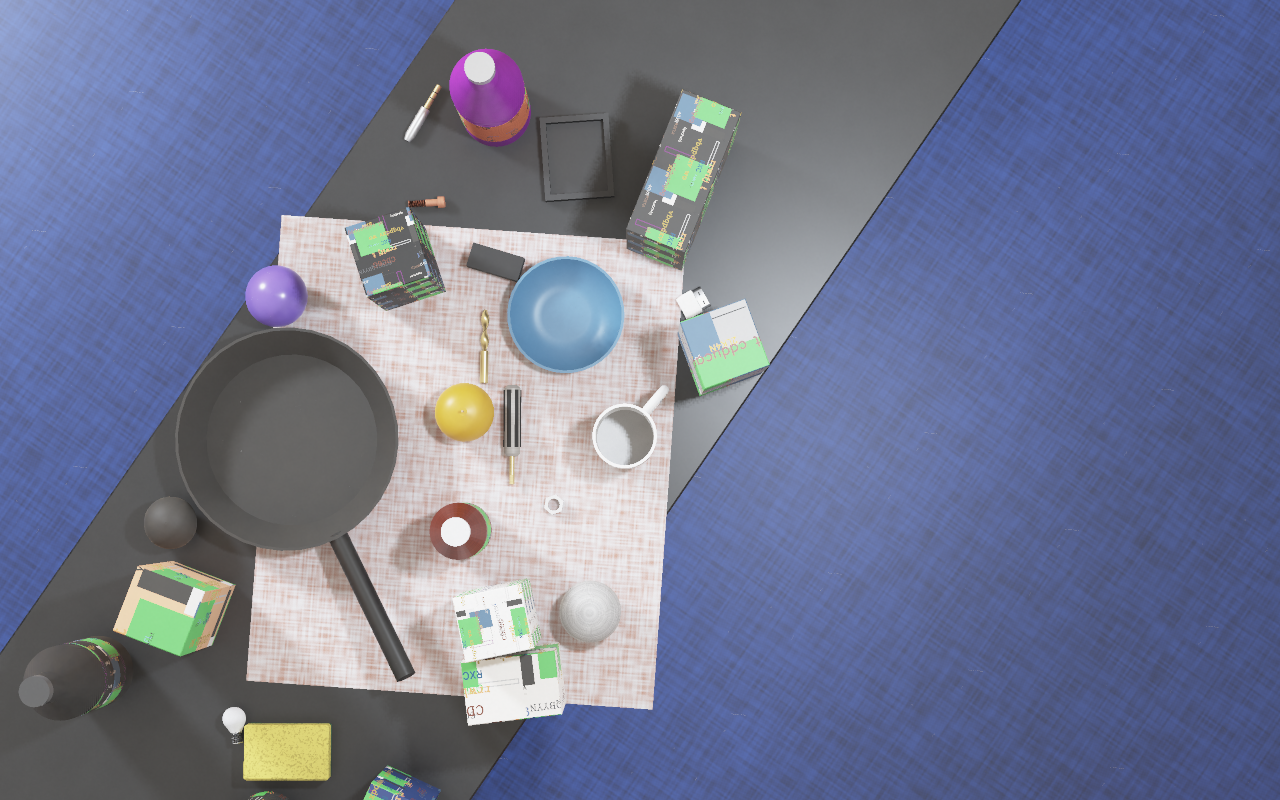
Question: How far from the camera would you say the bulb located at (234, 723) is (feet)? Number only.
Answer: 9.2

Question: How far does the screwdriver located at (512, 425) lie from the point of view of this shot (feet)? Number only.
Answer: 9.2

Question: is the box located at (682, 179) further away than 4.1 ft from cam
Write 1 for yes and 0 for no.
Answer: 1

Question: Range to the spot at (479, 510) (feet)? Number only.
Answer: 9.0

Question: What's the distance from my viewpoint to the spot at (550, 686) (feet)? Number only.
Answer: 8.7

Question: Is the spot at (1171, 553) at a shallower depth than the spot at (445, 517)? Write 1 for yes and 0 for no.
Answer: 0

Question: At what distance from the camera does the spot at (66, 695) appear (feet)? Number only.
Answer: 8.5

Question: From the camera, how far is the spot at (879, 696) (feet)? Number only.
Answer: 11.3

